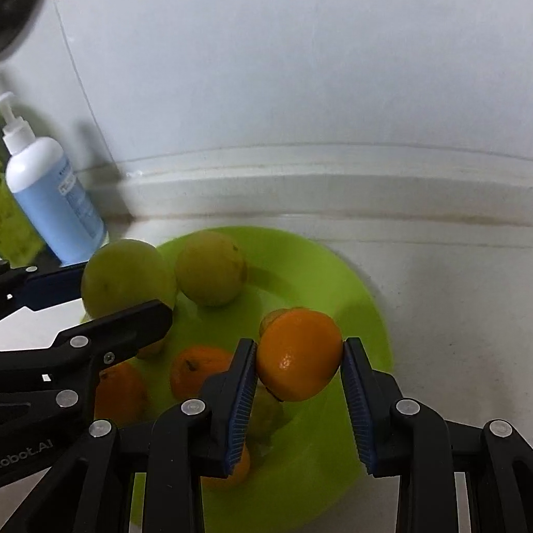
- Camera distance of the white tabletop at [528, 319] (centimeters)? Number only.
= 18.7
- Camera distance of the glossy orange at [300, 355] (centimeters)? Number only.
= 10.5
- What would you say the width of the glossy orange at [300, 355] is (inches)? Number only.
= 1.2
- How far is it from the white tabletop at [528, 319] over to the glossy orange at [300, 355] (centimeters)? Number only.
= 18.6
